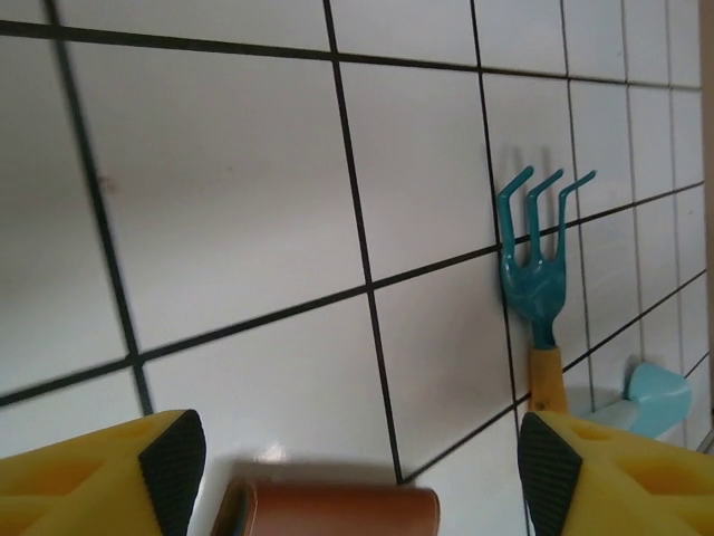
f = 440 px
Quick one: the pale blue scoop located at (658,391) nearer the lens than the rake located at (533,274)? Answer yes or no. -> No
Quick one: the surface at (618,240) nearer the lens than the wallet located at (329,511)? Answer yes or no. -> No
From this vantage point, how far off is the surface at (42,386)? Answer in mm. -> The camera is 127 mm from the surface at (42,386).
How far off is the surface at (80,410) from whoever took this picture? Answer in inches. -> The camera is 5.2 in from the surface at (80,410).
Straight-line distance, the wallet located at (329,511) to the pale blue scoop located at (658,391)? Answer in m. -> I'd say 0.340 m.
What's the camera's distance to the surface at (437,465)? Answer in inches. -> The depth is 9.1 in.
